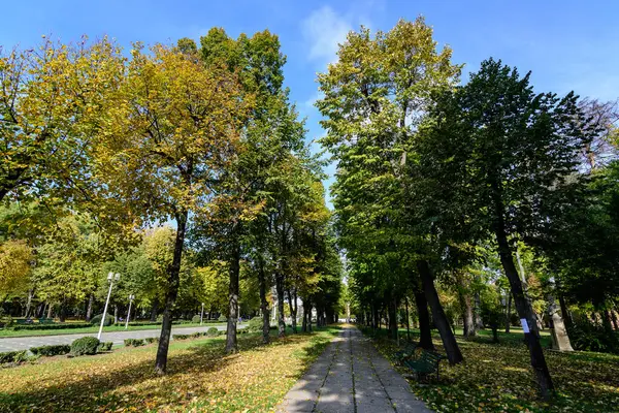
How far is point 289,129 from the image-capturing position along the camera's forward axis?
1853 cm

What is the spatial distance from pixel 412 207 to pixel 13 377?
1611 cm

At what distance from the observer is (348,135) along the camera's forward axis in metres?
16.1

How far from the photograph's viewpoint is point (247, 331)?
109 ft

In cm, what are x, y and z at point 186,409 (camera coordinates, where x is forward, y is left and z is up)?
(638, 262, -431)

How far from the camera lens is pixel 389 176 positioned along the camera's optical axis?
13.3 m

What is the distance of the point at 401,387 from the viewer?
330 inches

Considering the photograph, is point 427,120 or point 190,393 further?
point 427,120

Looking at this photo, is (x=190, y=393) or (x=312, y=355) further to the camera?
(x=312, y=355)

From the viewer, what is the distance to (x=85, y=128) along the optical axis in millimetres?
6426

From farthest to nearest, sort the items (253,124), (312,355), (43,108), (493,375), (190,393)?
1. (253,124)
2. (312,355)
3. (493,375)
4. (190,393)
5. (43,108)

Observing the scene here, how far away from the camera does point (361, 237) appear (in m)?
13.6

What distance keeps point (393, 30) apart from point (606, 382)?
1645cm

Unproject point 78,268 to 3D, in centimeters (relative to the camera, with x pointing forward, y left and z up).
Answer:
(3797, 2921, -791)

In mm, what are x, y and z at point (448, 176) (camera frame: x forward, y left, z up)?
(9227, -4272, 937)

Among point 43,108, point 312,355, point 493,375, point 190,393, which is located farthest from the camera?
point 312,355

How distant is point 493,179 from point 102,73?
1008 centimetres

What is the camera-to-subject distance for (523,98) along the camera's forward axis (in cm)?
820

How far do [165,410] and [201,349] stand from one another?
1314cm

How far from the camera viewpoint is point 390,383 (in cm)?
890

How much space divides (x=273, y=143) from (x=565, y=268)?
14.3 metres

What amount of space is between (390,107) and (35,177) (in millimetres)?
13157

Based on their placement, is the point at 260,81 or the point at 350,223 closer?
the point at 350,223
